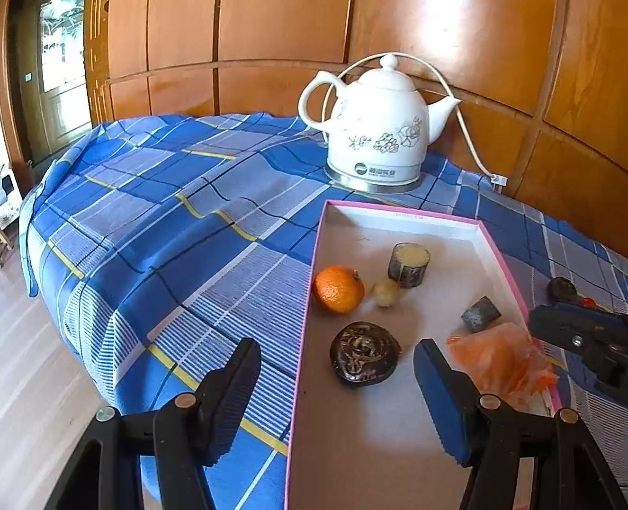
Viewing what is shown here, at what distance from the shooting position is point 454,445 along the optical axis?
61mm

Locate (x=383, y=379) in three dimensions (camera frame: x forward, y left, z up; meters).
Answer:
(0.176, -0.045, -0.082)

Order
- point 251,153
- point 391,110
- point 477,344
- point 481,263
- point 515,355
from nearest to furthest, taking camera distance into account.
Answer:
point 515,355 < point 477,344 < point 481,263 < point 391,110 < point 251,153

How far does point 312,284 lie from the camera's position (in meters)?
0.222

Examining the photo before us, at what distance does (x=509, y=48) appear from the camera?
1.053 ft

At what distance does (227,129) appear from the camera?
0.622 m

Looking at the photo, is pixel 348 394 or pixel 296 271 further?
pixel 296 271

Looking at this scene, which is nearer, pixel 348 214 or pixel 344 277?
pixel 344 277

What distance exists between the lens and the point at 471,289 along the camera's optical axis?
0.259 metres

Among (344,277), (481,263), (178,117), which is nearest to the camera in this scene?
(344,277)

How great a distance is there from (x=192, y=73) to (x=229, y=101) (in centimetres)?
17.8

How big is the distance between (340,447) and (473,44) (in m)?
0.594

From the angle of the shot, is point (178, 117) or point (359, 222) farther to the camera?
point (178, 117)

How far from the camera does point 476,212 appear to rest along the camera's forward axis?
1.209 ft

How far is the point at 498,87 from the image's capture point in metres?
0.377

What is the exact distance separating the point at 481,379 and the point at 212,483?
0.613 ft

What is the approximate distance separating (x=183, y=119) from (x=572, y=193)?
3.077 ft

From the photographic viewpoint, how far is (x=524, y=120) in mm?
384

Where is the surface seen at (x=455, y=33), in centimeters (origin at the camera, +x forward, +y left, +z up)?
(35.9, -24.0, 39.9)

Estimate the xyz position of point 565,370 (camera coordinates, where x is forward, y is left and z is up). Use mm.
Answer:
(176, -228, -104)

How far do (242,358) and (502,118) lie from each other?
559 millimetres

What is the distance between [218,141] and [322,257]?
0.424 meters

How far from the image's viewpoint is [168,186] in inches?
16.07
